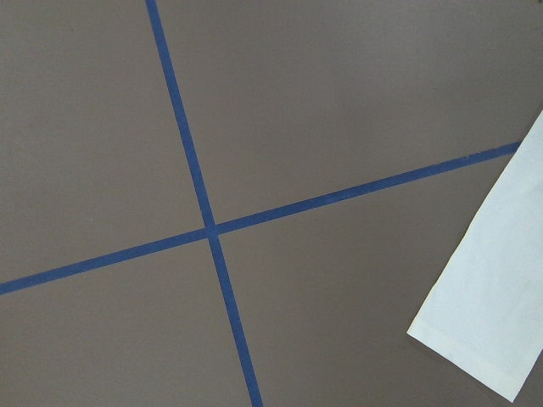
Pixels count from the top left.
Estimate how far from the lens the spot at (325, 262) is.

That's 380 millimetres.

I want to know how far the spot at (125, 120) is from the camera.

Roughly 384 millimetres.

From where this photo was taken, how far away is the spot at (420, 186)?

The depth is 392 millimetres.

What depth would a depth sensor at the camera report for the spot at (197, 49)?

395 millimetres, roughly.

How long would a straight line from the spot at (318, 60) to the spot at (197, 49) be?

Somewhere around 122 millimetres.

